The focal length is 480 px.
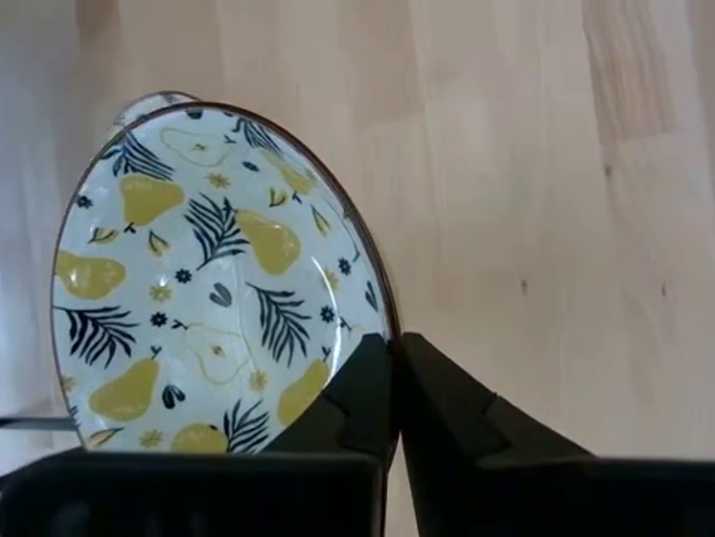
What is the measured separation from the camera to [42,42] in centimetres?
41.6

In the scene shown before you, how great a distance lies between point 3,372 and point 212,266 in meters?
0.442

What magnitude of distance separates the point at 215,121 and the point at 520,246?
21.7cm

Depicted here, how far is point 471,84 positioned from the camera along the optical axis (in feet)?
0.975

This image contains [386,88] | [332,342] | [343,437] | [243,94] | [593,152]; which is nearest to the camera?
[343,437]

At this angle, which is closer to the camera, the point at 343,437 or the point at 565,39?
the point at 343,437

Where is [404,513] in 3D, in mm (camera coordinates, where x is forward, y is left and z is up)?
(317, -30, -162)

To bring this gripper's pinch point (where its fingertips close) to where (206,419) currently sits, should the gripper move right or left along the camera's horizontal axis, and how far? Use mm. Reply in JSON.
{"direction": "left", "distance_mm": 49}

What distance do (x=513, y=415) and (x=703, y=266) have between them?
251 millimetres

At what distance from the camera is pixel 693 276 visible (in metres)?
0.263

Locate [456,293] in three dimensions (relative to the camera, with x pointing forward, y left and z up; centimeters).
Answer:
(30.4, -6.1, -1.5)

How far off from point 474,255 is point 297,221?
19.5cm

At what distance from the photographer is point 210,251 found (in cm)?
13.8

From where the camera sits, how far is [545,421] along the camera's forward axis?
28.8cm

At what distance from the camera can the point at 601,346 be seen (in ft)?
0.912

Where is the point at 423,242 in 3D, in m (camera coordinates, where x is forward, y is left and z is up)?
(0.309, -0.041, 0.016)

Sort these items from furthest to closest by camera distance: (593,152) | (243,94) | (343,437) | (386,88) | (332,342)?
1. (243,94)
2. (386,88)
3. (593,152)
4. (332,342)
5. (343,437)

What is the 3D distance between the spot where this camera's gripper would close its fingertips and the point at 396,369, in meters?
0.021

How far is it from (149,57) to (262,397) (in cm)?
34.8

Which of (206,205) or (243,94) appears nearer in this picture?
(206,205)

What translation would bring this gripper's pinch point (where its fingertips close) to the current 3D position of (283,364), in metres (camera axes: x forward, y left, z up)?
(0.022, 0.025, -0.006)

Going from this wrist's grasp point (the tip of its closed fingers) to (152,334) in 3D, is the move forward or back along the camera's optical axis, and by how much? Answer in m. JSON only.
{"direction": "forward", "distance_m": 0.034}

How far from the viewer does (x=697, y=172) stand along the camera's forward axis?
0.858 feet

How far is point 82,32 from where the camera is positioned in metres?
0.400

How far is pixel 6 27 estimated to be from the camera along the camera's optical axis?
43.1cm

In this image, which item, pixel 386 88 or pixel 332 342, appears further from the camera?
pixel 386 88

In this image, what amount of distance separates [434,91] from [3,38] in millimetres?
414
